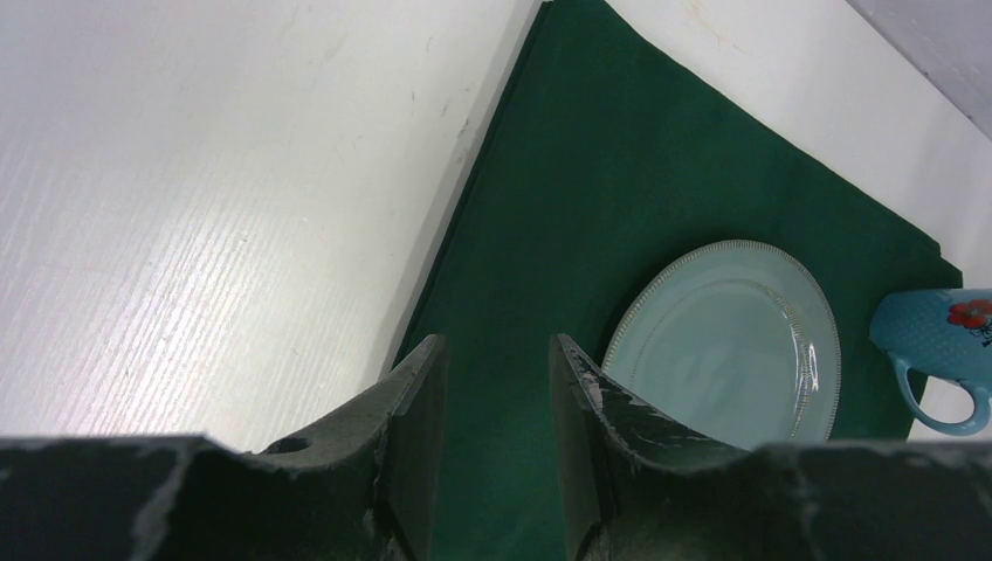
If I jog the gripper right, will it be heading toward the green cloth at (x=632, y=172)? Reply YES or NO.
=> YES.
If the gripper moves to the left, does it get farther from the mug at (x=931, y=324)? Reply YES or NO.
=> YES.
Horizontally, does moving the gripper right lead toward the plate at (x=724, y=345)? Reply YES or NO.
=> YES.
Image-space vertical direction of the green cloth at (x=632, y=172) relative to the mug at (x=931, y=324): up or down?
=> Up.
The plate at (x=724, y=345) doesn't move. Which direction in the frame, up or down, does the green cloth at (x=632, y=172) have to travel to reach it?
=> Down.
